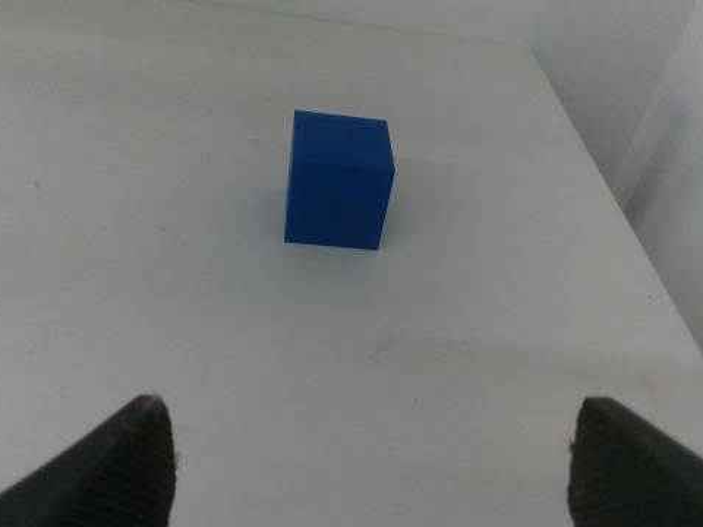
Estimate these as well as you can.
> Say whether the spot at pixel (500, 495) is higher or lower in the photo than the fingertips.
lower
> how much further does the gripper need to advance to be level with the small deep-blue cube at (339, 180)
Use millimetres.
225 millimetres
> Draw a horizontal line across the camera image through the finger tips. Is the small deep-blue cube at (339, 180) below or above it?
above
